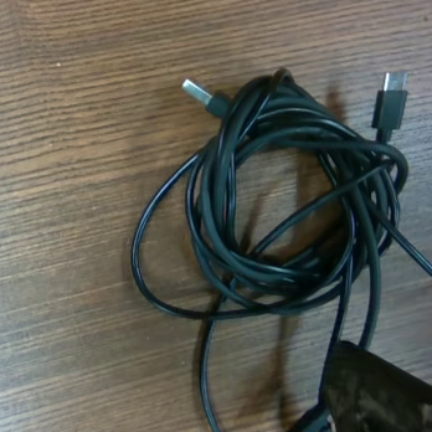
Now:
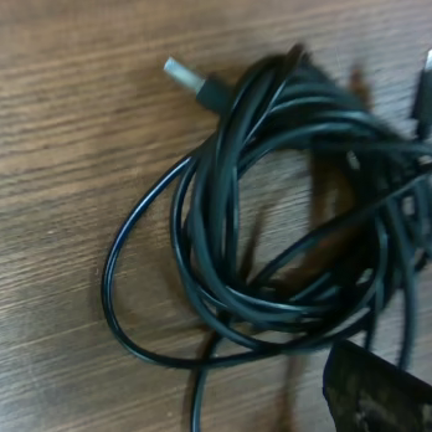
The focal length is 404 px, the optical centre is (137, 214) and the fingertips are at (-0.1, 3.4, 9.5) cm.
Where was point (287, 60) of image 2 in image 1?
[272, 80]
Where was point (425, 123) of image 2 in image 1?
[382, 130]
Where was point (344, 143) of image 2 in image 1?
[317, 142]
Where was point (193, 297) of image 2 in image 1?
[202, 262]
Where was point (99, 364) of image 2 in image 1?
[127, 316]
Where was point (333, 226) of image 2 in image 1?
[311, 206]
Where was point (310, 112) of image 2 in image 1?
[290, 118]
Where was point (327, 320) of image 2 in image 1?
[310, 286]
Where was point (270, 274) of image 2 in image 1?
[264, 247]
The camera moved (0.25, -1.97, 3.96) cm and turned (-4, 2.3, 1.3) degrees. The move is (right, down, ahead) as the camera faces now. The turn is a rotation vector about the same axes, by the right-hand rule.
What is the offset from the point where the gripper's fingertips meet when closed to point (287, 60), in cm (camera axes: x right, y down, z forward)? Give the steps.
In image 1: (272, 80)
Lens distortion: small
Corrected for the turn = (272, 80) rotated by (4, -2.3, -1.3) degrees = (254, 47)
Disparity in x = 254 - 287 = -33 px
Pixels from centre = 254 - 137 = 117 px
Depth = (focal length × move right - pixels from centre × move ahead) / disparity = (404 × 0.25 - 117 × 3.96) / (-33) = (101 - 463.32) / (-33) = -362.32 / (-33) = 11.0 cm
Right of the camera = (x - centre x) × depth / focal length = (287 - 137) × 11.0 / 404 = 4.1 cm
Down from the camera = (y - centre y) × depth / focal length = (60 - 214) × 11.0 / 404 = -4.2 cm
Offset = (right, down, depth) - fingertips = (4.1, -4.2, 11.0) - (-0.1, 3.4, 9.5) = (4.2, -7.6, 1.5) cm
If I closed now, would that point be between the fingertips? no
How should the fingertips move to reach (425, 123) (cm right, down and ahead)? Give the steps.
In image 1: (382, 130)
Lens distortion: small
Corrected for the turn = (382, 130) rotated by (4, -2.3, -1.3) degrees = (362, 97)
Disparity in x = 362 - 425 = -63 px
Pixels from centre = 362 - 137 = 225 px
Depth = (focal length × move right - pixels from centre × move ahead) / disparity = (404 × 0.25 - 225 × 3.96) / (-63) = (101 - 891) / (-63) = -790 / (-63) = 12.5 cm
Right of the camera = (x - centre x) × depth / focal length = (425 - 137) × 12.5 / 404 = 8.9 cm
Down from the camera = (y - centre y) × depth / focal length = (123 - 214) × 12.5 / 404 = -2.8 cm
Offset = (right, down, depth) - fingertips = (8.9, -2.8, 12.5) - (-0.1, 3.4, 9.5) = (9.0, -6.2, 3.0) cm
If I closed now, would that point be between the fingertips? no
